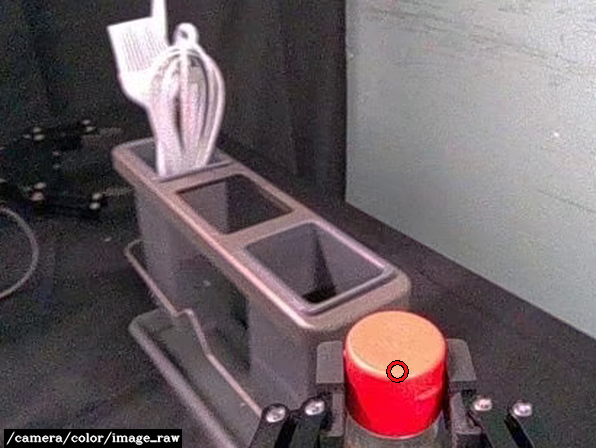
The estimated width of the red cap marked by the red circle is 2.4 centimetres.
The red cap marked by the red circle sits 12.9 centimetres from the camera.
